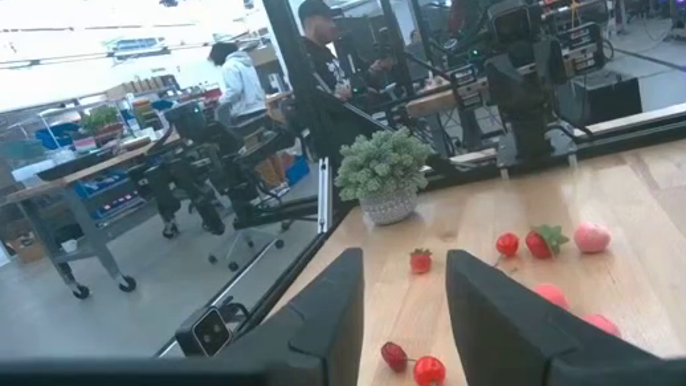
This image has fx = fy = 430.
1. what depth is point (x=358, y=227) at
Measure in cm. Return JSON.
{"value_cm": 73.0}
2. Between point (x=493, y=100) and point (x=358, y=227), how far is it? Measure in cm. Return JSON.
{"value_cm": 30.4}
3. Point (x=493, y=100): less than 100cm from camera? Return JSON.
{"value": true}
